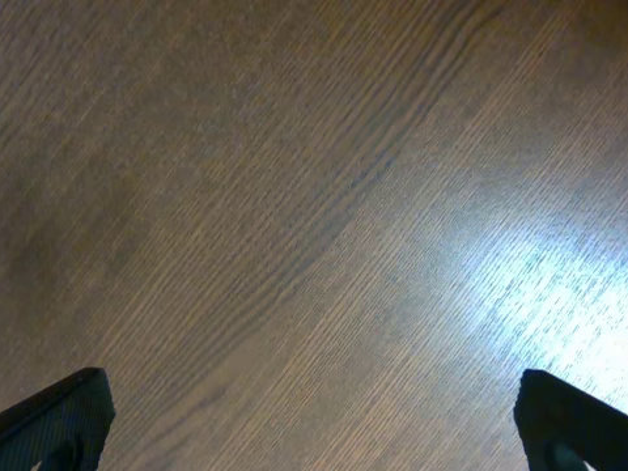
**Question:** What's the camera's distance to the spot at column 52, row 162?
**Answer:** about 22.4 cm

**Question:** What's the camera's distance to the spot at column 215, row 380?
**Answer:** about 23.9 cm

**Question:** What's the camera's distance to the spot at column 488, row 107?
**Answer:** about 24.7 cm

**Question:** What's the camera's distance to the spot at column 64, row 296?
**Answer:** about 22.9 cm

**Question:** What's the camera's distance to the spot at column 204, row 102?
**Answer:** about 23.1 cm

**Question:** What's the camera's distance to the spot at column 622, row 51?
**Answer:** about 25.3 cm

